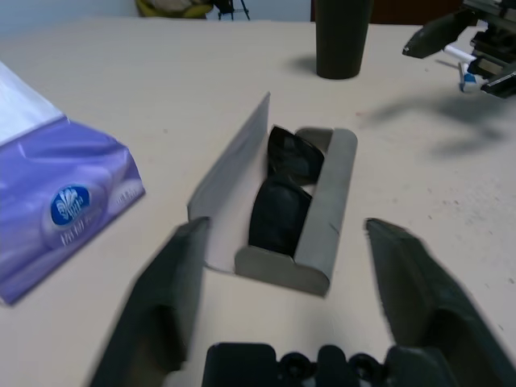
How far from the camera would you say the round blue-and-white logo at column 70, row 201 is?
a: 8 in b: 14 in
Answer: a: 8 in
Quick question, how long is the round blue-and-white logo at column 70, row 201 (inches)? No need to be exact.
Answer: 1 in
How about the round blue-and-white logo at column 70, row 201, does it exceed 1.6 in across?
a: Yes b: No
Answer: b: No
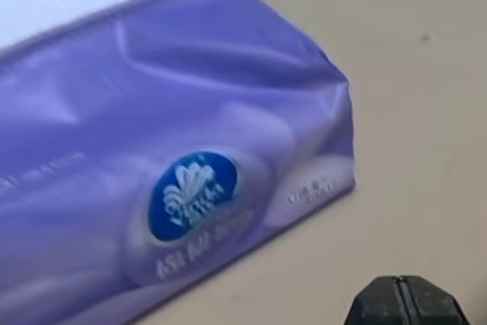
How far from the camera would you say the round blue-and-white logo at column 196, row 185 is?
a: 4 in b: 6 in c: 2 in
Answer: b: 6 in
